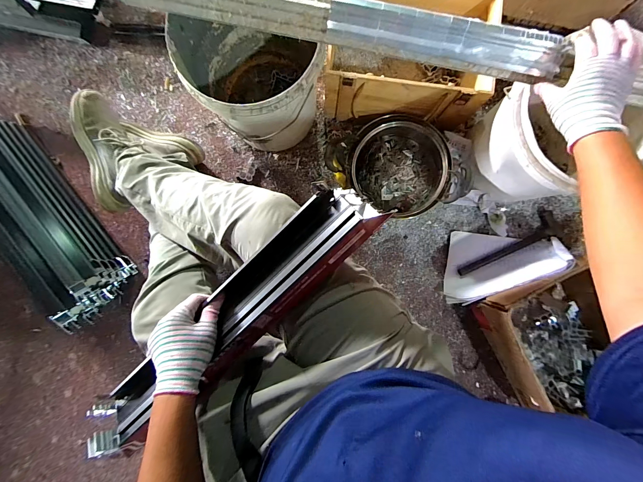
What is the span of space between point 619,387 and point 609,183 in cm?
26.6

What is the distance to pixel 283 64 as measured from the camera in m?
0.82

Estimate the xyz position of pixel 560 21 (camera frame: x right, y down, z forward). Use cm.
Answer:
(61.3, -56.3, 74.9)

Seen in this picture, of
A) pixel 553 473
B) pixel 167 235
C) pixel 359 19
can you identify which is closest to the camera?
pixel 553 473

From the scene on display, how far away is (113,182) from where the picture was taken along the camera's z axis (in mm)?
701

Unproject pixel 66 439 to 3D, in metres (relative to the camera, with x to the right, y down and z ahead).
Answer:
(-0.744, 0.582, 0.855)

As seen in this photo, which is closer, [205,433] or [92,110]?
[205,433]

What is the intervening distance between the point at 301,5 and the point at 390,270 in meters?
0.64

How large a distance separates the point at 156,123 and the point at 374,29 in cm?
69.5

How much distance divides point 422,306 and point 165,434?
684mm

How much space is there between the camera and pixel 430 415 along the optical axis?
0.920ft

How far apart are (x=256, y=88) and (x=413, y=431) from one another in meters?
0.86

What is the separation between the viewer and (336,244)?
413mm

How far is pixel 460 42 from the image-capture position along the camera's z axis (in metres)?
0.48

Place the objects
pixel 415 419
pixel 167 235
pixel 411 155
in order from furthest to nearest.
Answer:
1. pixel 411 155
2. pixel 167 235
3. pixel 415 419

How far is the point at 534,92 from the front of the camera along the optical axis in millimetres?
511

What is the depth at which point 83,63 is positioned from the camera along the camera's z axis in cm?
88.4

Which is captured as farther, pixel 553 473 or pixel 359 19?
pixel 359 19

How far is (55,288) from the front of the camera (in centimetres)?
74.9

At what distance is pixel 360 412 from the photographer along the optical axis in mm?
326

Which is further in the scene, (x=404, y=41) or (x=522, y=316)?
(x=522, y=316)

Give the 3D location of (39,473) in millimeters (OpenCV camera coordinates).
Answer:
(-833, 686, 864)

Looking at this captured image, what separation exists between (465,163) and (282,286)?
2.019ft
